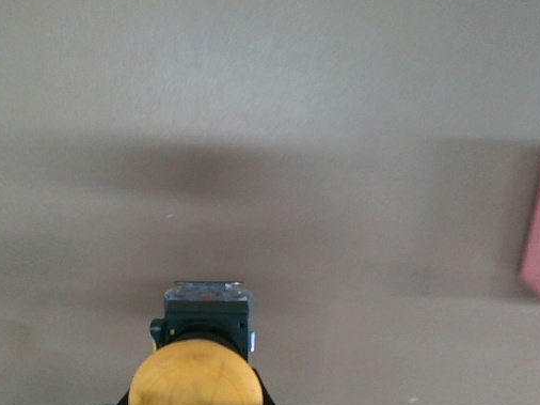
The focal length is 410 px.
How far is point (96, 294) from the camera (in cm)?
28.7
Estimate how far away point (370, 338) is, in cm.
30.4
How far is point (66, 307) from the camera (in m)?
0.29
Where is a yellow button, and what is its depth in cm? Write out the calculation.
Position in the image: (196, 399)
Endpoints: (129, 403), (261, 403)
Size in pixels = 261 − 129 = 132 px
Physical size ≈ 3.9 cm
Depth = focal length × physical size ÷ size in pixels = 410 × 3.9 ÷ 132 = 12.1 cm
